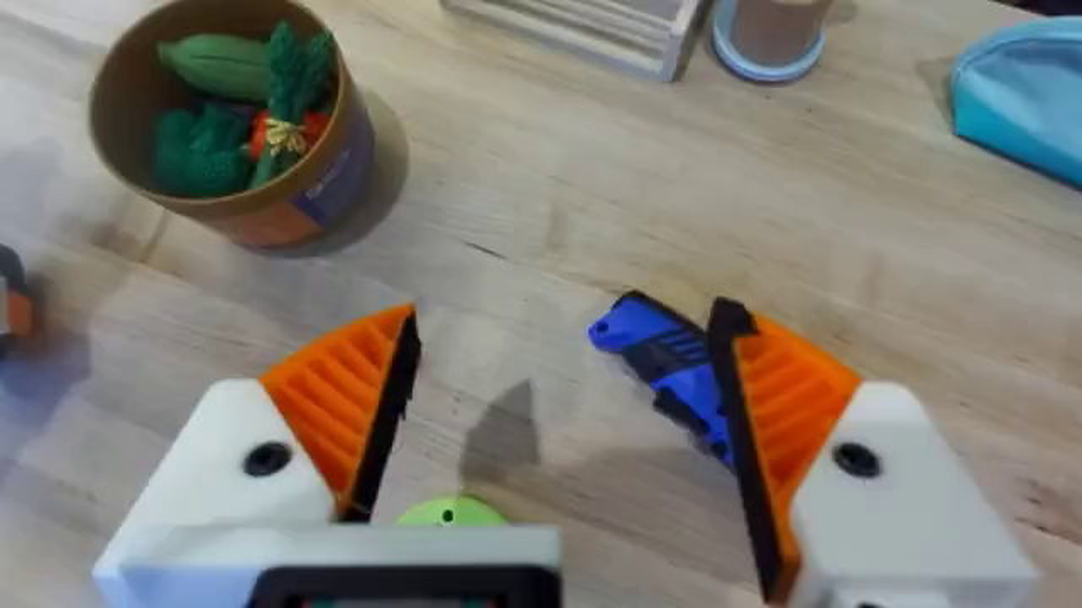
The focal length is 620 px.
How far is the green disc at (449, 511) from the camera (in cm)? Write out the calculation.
Real size ≈ 5.0 cm
Edges: (408, 511), (496, 511)
Size in the image = 496 - 408 = 88 px
Distance from the camera = focal length * real size / size in the image = 620 * 5.0 / 88 = 35.2 cm
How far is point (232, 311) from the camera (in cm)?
40.1
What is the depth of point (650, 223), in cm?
41.2
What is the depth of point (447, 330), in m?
0.395
